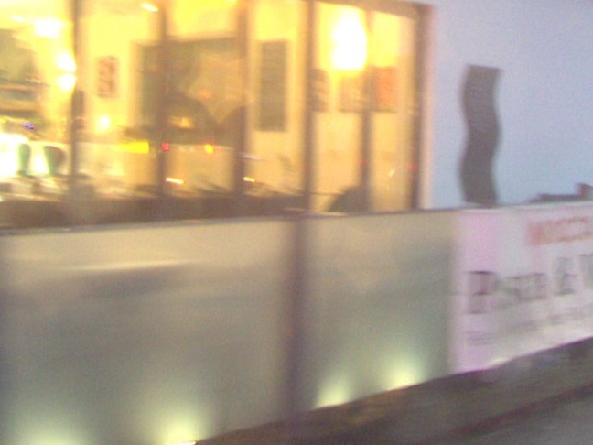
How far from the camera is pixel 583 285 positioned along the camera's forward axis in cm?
544

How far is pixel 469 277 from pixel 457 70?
4030 millimetres

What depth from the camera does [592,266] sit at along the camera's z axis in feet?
18.1

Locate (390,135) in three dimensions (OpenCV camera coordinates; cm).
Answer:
(93, -83, 905)

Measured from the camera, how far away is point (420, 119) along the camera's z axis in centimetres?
809

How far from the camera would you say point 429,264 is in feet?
15.1

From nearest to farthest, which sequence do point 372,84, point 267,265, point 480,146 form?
point 267,265
point 372,84
point 480,146

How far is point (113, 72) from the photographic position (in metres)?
12.4

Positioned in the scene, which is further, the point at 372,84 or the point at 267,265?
the point at 372,84

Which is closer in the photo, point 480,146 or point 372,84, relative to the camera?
point 372,84

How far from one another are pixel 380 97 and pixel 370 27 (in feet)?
5.28

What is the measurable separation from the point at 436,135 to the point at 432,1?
1145 millimetres

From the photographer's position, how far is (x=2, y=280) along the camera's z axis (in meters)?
5.07

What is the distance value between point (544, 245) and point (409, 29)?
365cm

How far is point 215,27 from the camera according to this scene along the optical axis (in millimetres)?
10997

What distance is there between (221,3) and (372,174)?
4130 millimetres

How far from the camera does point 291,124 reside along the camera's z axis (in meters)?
9.99

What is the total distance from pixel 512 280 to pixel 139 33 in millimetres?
8249

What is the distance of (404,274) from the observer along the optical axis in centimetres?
460

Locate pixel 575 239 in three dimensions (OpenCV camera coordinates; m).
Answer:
(1.60, 0.09, 5.32)

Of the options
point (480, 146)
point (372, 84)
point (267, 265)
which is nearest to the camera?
point (267, 265)

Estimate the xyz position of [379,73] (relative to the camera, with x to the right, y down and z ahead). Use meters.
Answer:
(0.83, -1.45, 9.12)
